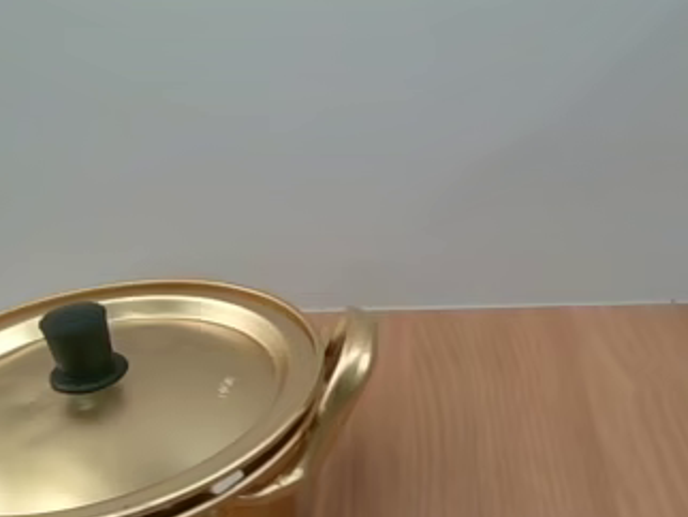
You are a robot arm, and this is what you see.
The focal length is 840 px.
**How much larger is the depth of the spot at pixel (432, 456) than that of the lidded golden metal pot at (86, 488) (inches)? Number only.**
5.0

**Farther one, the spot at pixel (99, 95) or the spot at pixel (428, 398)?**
spot at pixel (99, 95)

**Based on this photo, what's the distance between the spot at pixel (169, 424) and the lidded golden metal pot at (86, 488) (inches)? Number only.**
1.3

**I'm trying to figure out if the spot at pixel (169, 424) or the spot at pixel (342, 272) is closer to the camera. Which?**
spot at pixel (169, 424)

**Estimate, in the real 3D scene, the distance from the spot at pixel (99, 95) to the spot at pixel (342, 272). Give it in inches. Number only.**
6.4

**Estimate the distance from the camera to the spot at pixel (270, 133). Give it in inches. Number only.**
18.3

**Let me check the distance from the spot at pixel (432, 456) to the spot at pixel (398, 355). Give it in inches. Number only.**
3.6

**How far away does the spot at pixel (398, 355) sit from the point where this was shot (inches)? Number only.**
17.6

